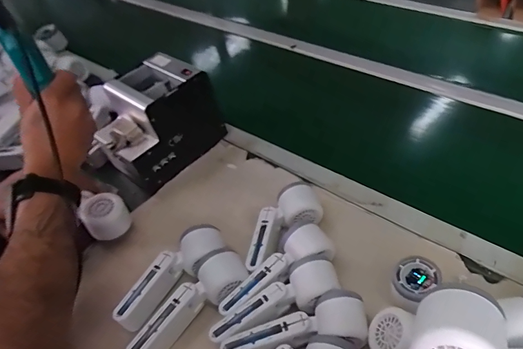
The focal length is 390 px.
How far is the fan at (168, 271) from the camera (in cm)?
52.5
